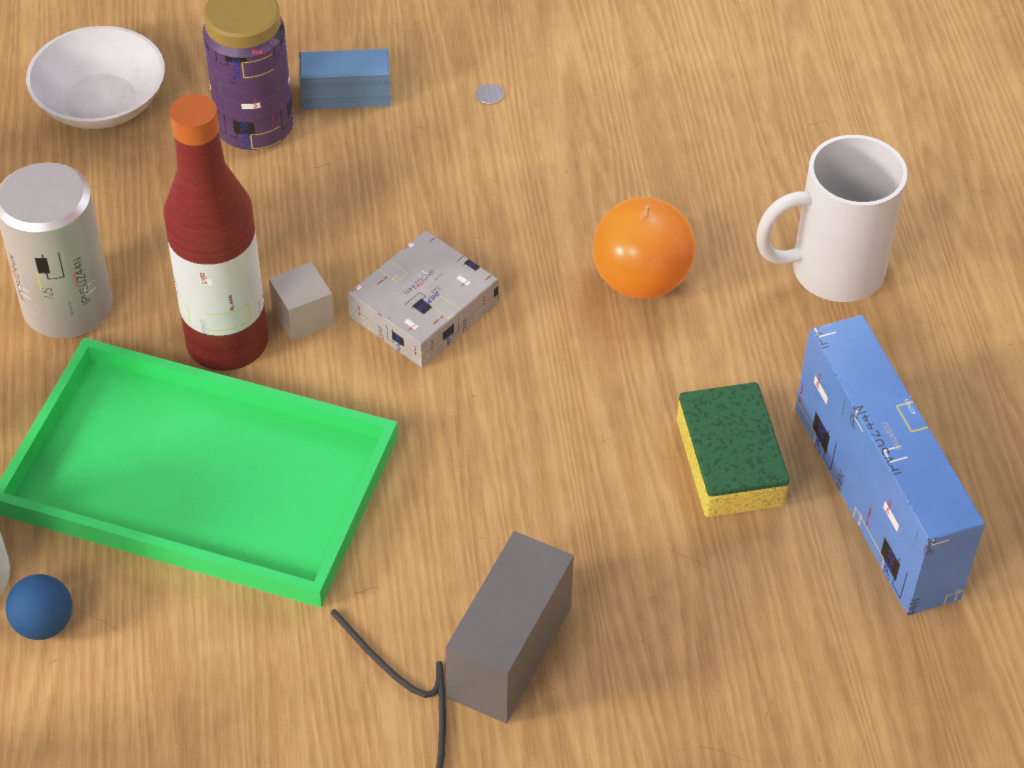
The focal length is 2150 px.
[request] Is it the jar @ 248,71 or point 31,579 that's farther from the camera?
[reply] Looks like the jar @ 248,71.
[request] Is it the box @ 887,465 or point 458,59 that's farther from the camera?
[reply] Looks like point 458,59.
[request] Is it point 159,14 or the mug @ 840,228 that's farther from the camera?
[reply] Looks like point 159,14.
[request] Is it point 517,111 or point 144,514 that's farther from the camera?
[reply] Looks like point 517,111.
